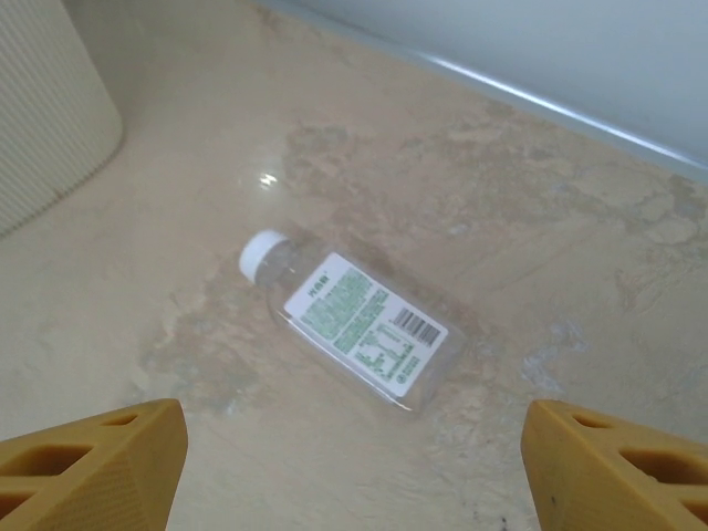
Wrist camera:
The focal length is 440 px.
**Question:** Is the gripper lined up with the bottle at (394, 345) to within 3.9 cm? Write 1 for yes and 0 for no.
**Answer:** 0

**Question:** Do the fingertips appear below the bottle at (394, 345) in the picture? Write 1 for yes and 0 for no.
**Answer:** 1

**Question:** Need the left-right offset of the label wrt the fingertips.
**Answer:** left 0.8 cm

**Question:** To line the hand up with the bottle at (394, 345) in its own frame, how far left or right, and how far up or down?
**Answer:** right 2.4 cm, down 9.1 cm

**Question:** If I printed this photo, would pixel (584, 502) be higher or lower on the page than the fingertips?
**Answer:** lower

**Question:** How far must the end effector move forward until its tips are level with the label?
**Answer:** 16.6 cm

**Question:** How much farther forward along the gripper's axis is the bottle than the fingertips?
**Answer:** 14.5 cm

